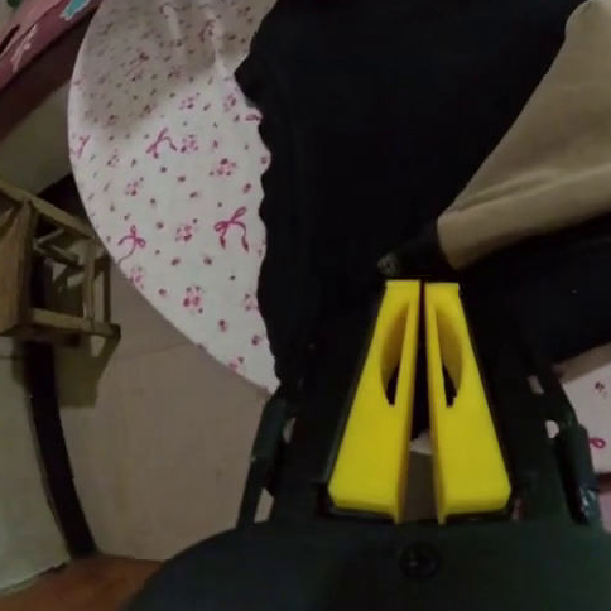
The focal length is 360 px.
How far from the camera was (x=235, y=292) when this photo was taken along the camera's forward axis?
245 millimetres

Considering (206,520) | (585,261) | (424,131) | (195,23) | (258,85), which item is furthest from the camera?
(206,520)

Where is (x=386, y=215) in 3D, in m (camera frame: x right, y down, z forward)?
(0.047, -0.055, 0.206)

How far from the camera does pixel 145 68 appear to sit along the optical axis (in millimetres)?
332

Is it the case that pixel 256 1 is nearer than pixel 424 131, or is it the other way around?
pixel 424 131

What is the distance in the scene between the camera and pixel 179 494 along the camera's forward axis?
1247mm

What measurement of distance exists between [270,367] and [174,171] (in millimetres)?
180

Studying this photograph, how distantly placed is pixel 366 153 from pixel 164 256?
0.168 m

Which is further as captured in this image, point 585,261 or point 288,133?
point 288,133

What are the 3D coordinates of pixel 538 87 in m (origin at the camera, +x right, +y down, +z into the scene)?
(0.145, -0.148, 0.172)

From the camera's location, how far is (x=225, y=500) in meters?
1.185

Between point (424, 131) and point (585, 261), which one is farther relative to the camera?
point (424, 131)

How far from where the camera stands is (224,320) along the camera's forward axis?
0.245 metres

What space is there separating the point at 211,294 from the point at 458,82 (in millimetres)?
229

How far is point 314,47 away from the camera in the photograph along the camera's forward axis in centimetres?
24.4

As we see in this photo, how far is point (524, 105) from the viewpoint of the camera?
186 mm

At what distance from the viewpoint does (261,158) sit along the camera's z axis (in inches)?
10.03

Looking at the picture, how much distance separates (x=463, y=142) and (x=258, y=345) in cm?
18.7

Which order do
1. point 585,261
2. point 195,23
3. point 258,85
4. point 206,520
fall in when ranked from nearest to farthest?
point 585,261 < point 258,85 < point 195,23 < point 206,520

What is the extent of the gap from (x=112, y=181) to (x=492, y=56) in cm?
34.4

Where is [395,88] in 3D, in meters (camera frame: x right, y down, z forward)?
(0.055, -0.152, 0.216)

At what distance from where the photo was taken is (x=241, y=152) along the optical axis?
26.2 cm

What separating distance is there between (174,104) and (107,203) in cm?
10.8
